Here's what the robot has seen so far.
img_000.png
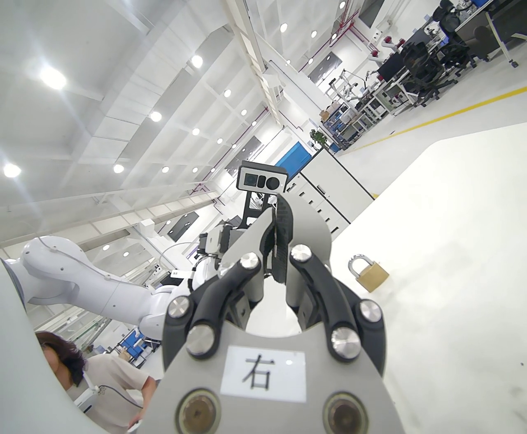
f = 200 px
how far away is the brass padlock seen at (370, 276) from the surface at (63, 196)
Roughly 4.56 metres in a straight line.

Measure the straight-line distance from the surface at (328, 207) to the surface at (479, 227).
1.71 metres or so.

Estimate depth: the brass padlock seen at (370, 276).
Its depth is about 0.31 metres.

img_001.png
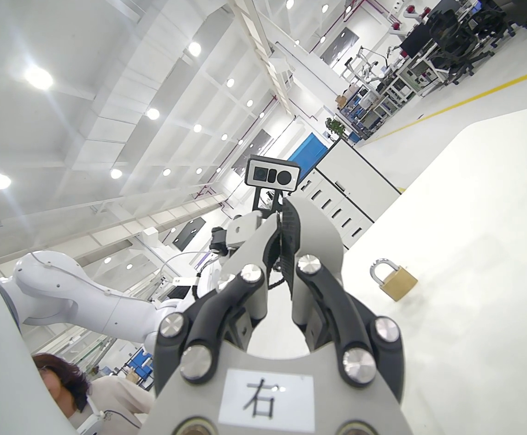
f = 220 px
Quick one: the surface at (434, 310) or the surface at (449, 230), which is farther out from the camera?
The surface at (449, 230) is further away.

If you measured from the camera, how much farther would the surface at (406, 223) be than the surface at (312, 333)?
About 0.33 metres further away.

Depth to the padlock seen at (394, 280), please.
Maybe 0.30 metres.

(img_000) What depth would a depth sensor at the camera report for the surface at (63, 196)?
Estimated at 3.10 metres.

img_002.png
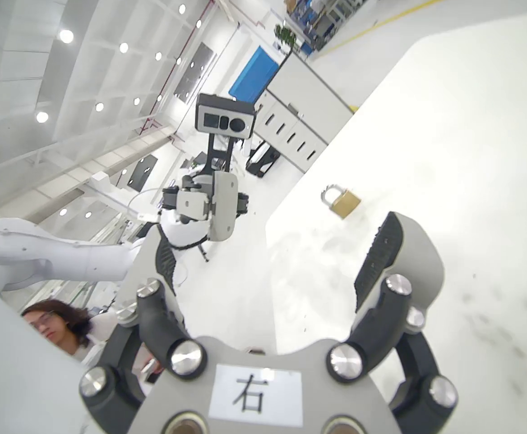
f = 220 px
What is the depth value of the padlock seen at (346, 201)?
That's 0.35 metres.

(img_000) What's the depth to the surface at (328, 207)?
1.91 metres from the camera.

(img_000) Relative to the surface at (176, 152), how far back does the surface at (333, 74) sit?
Just about 1.03 metres.

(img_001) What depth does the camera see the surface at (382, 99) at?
Roughly 4.69 metres.

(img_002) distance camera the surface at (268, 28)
The depth is 4.75 metres.

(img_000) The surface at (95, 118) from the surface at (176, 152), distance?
Straight line: 1.87 metres.

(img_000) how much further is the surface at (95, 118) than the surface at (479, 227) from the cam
Estimated 2.51 metres.

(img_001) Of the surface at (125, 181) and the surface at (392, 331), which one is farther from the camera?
The surface at (125, 181) is the more distant one.

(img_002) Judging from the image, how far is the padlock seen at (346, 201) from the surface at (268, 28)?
About 6.16 metres, straight-line.

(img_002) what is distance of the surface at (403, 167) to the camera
Its depth is about 0.31 metres.

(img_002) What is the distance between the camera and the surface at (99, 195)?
Depth: 4.09 metres.

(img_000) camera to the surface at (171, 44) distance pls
I'd say 2.73 metres.

